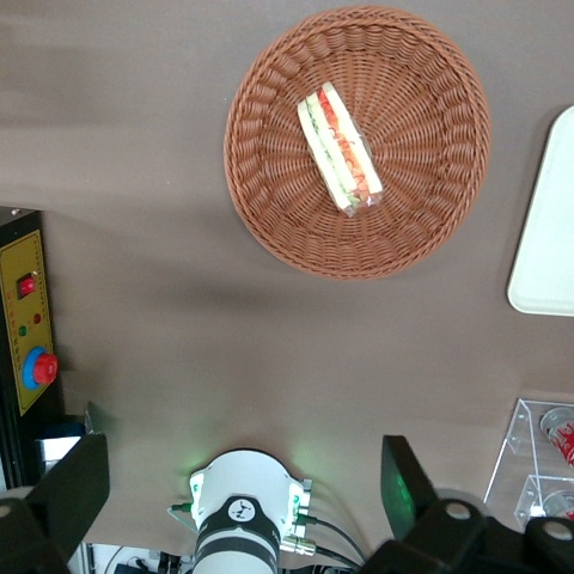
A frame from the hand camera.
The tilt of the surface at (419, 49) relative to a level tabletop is 66°.
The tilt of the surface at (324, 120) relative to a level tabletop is 44°.
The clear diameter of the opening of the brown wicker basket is 0.27 m.
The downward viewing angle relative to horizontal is 68°.
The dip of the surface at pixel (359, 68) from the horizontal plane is 4°.
